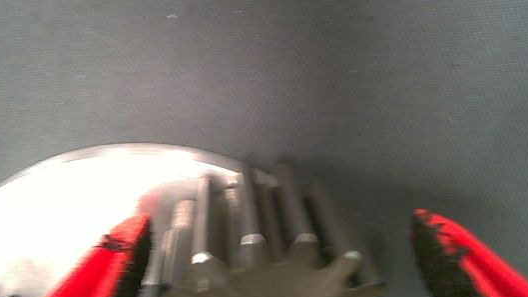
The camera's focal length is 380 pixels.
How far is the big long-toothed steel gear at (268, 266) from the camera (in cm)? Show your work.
Physical size ≈ 4.3 cm
Opposite edges: (162, 266), (372, 266)
Apparent size = 372 - 162 = 210 px
Depth = focal length · physical size / apparent size = 380 · 4.3 / 210 = 7.8 cm
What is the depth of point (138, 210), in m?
0.105
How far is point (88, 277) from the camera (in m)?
0.067
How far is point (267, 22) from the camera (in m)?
0.094
